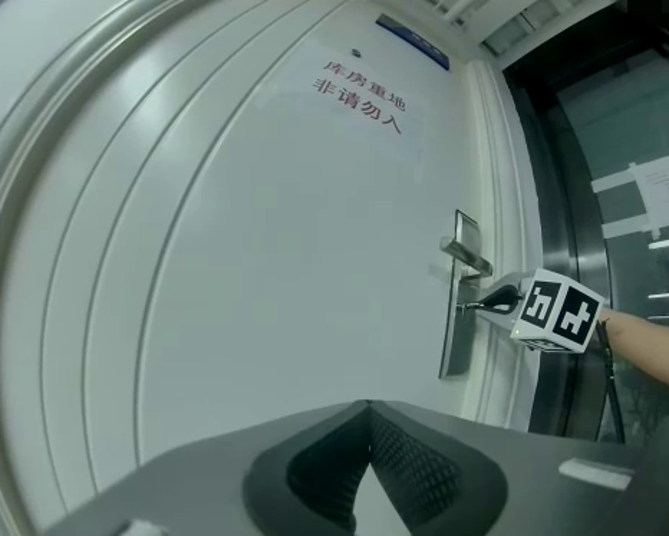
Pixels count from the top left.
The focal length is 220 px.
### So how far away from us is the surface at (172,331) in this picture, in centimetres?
22.0 cm

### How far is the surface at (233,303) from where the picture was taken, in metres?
0.248 m

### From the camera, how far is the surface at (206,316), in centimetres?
23.5 cm

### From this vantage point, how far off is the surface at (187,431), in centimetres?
19.7 cm

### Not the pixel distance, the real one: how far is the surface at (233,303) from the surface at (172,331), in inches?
3.1 in

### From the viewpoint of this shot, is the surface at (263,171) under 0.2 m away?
no

